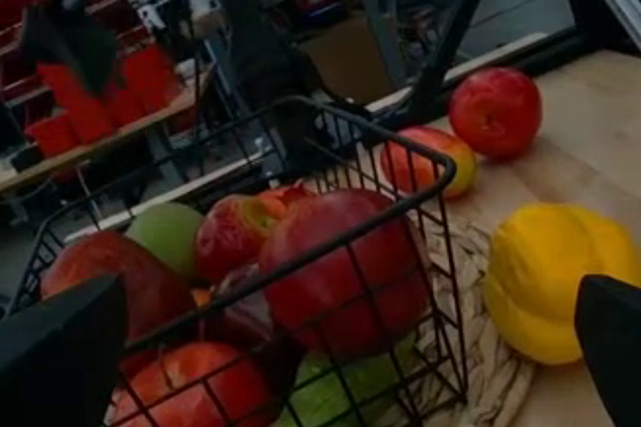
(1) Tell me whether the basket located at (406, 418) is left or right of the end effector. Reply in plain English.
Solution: The basket? right.
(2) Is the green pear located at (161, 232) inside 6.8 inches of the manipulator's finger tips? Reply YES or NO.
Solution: NO.
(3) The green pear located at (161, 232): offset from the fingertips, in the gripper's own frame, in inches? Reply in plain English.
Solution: It's 4.5 inches left, 4.7 inches down and 12.4 inches forward in the gripper's frame.
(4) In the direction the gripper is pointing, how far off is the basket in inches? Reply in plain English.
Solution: About 6.7 inches, forward only.
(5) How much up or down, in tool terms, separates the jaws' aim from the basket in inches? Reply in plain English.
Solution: It's 6.4 inches down.
